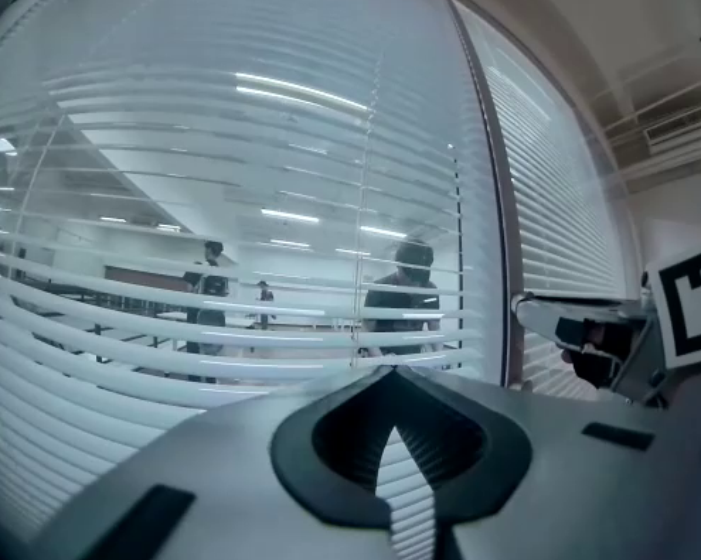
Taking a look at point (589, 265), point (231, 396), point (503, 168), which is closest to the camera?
point (231, 396)

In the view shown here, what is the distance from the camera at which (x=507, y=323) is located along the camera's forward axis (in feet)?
0.62

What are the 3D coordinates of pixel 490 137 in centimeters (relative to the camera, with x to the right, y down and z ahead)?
(17.9, -19.1, 20.9)

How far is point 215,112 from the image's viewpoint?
0.477 feet

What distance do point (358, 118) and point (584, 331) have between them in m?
0.27

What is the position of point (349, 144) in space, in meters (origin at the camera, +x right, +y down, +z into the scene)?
(-0.005, -0.123, 0.176)

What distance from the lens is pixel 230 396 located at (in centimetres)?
13.5

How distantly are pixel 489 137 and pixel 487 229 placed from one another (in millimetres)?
138

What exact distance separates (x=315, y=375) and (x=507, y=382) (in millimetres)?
198

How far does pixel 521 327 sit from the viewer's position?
0.619 feet

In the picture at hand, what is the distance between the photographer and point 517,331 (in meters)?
0.19

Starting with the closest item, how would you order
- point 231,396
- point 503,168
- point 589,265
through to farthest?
point 231,396 < point 503,168 < point 589,265

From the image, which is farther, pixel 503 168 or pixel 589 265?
pixel 589 265

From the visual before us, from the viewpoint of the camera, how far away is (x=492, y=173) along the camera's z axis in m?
0.21

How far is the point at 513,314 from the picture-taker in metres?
0.19

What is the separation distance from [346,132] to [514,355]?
289mm

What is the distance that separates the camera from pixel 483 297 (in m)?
0.20

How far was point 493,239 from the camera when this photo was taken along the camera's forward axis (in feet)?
0.66

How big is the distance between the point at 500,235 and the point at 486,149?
12.2cm

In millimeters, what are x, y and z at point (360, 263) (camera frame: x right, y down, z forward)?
(8, -13, 176)

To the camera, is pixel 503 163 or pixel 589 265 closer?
pixel 503 163

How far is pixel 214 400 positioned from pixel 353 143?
23.3cm
